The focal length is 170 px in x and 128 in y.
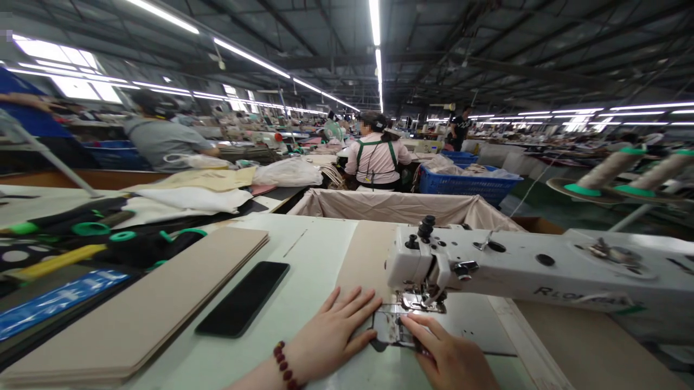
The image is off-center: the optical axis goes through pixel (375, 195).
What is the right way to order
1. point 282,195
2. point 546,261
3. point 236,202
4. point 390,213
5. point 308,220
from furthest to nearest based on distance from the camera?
point 390,213
point 282,195
point 236,202
point 308,220
point 546,261

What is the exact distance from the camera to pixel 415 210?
3.372 ft

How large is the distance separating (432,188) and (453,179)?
0.179 metres

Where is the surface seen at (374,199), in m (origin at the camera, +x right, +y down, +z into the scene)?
(-0.005, 0.027, 0.973)

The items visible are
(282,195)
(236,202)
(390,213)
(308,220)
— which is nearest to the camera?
(308,220)

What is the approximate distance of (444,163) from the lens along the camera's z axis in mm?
1286

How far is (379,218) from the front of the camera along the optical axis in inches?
40.38

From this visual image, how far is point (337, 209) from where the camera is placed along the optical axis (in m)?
0.987

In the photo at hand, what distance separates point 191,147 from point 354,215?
5.084ft

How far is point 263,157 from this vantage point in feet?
3.584

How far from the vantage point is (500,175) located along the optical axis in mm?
1357

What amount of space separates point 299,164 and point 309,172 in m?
0.079

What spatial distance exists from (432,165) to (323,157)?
0.924 metres

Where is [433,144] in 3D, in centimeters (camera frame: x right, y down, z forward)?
(57.8, -69.6, 171.7)

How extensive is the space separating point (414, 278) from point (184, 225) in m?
0.781

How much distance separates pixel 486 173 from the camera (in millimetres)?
1339

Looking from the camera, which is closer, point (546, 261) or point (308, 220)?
point (546, 261)

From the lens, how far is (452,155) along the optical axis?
9.309 feet

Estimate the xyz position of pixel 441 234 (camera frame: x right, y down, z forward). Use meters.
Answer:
(0.099, 0.076, 0.259)

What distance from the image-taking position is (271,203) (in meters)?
0.766

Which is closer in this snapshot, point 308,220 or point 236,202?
point 308,220

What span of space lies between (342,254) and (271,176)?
703 mm

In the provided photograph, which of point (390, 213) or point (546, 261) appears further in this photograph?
point (390, 213)
